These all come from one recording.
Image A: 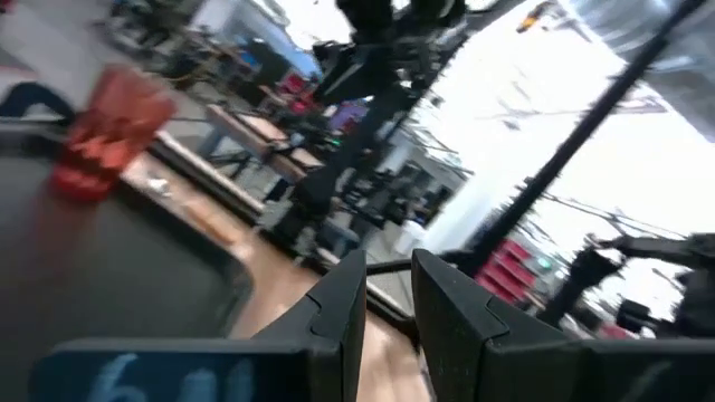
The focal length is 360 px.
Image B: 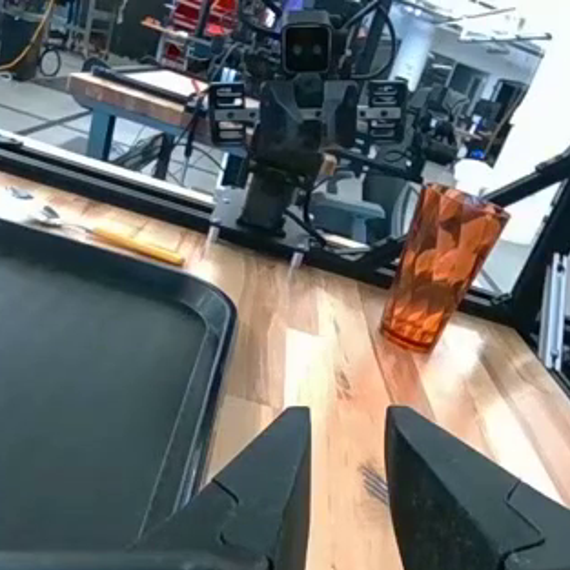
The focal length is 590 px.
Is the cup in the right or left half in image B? Right.
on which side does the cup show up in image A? Left.
